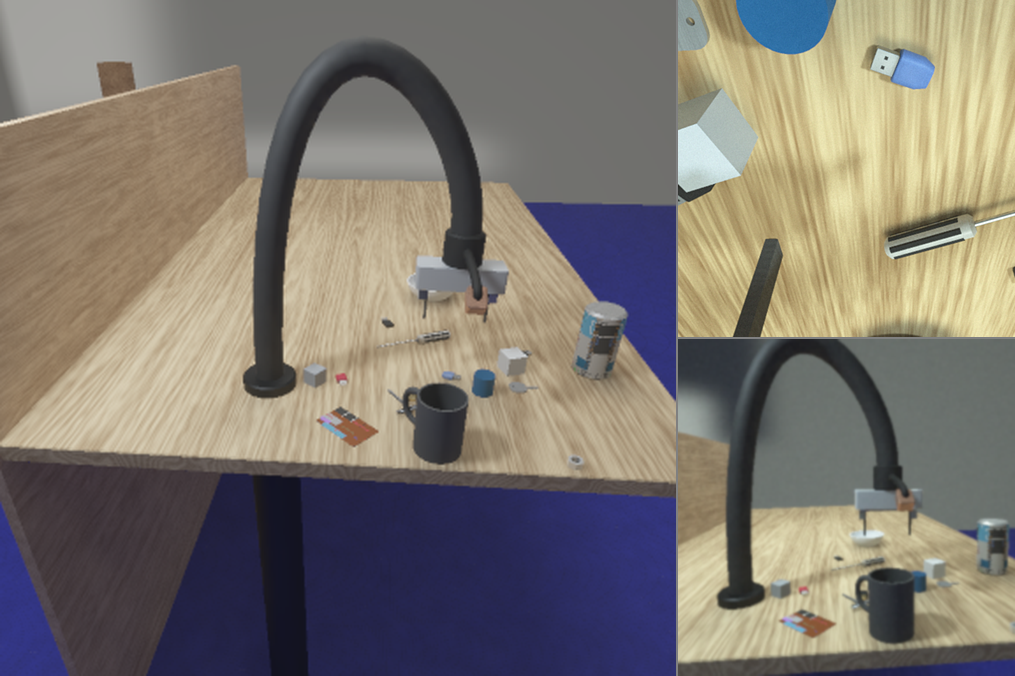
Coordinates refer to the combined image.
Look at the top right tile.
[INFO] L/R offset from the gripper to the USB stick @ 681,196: left 6 inches
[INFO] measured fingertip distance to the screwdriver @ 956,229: 5 inches
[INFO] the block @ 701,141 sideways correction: left 4 inches
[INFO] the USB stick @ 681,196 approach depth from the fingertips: 3 inches
